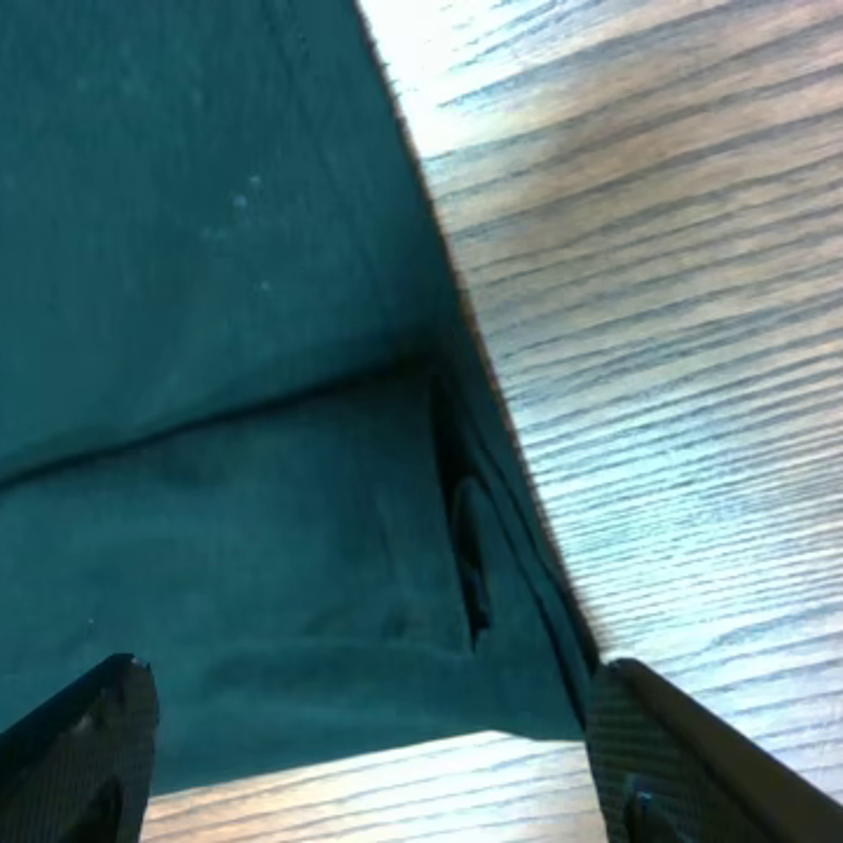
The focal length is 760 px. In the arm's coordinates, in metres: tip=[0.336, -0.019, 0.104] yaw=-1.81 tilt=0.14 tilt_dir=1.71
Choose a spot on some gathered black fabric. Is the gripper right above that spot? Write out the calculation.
Gathered black fabric: at (62, 408)
Spot straight below the gripper: (432, 352)
Error right in the picture ≈ -0.106 m
Error up in the picture ≈ -0.024 m
Picture right, in the arm's axes = (cos(yaw), sin(yaw)) = (cos(-1.81), sin(-1.81)) = (-0.237, -0.972)
Picture up, in the arm's axes = (-sin(yaw), cos(yaw)) = (0.972, -0.237)
Move = error right × picture right + error up × picture up = -0.106 × (-0.237, -0.972) + (-0.024) × (0.972, -0.237) = (0.002, 0.109) m
New position = tip + move = (0.336, -0.019) + (0.002, 0.109) = (0.338, 0.090) m
Length of the move = √(0.002² + 0.109²) = 0.109 m
Lined up (within 0.02 m)? 0.109 ≥ 0.02, so no
